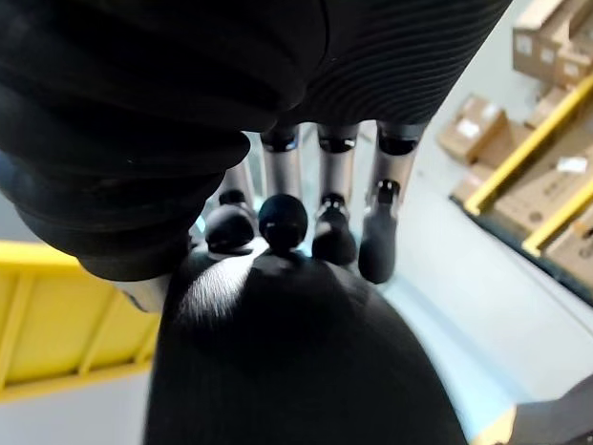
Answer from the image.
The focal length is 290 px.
The surface at (372,102) lies at a distance from the surface at (287,85) of about 0.034 metres.
From the lens, the surface at (417,360) is about 0.069 metres away.
Comparing the surface at (322,112) with the surface at (287,85), the object at greater depth is the surface at (322,112).
The surface at (195,262) and the surface at (322,112) are 0.061 metres apart.
The Euclidean distance from the surface at (417,360) to the surface at (167,176) measures 0.071 metres.
Relative to the camera, the surface at (372,102) sits at a depth of 0.085 metres.
